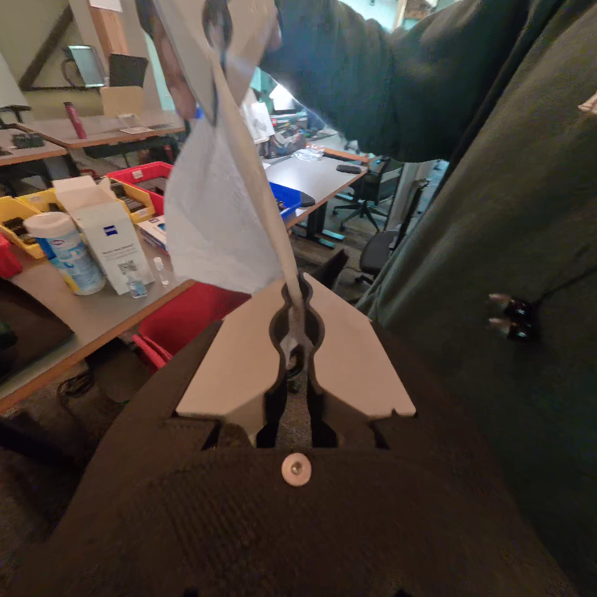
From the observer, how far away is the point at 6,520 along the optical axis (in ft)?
2.994

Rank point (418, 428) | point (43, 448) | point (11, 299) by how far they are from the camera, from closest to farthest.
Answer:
point (418, 428) → point (11, 299) → point (43, 448)

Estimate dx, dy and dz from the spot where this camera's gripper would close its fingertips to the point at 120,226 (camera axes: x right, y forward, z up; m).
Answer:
(-0.451, 0.481, 0.169)

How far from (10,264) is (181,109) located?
94.5cm

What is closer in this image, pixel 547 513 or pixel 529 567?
pixel 529 567

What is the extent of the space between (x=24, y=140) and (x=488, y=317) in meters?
2.707

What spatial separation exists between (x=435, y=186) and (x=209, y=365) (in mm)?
2368

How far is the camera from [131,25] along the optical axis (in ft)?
13.926

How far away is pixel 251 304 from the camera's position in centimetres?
10.5

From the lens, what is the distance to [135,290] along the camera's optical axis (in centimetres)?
70.3

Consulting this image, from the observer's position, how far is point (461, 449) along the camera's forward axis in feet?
0.188

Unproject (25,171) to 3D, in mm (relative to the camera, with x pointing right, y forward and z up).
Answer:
(-1830, 1680, 852)

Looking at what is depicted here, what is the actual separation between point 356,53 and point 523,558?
37.5cm

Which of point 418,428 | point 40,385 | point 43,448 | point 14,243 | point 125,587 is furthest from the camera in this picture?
point 43,448

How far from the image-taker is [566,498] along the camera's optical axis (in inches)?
5.26

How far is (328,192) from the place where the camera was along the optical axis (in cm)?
152.7

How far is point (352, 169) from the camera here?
6.016ft

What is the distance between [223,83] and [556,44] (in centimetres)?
24.1

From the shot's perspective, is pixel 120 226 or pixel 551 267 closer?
pixel 551 267

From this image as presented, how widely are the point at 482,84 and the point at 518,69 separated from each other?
6.9 centimetres

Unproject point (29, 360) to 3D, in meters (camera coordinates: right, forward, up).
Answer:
(-0.587, 0.546, -0.136)

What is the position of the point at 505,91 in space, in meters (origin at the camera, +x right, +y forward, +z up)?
(0.171, 0.206, 0.170)

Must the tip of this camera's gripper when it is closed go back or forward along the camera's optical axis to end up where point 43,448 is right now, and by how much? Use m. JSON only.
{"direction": "forward", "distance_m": 0.817}

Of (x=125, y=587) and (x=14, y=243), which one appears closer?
(x=125, y=587)

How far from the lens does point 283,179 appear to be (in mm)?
1625

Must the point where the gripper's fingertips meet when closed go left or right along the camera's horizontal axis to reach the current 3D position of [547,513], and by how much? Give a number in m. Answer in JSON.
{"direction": "right", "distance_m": 0.140}

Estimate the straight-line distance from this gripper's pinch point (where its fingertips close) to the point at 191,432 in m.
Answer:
0.107
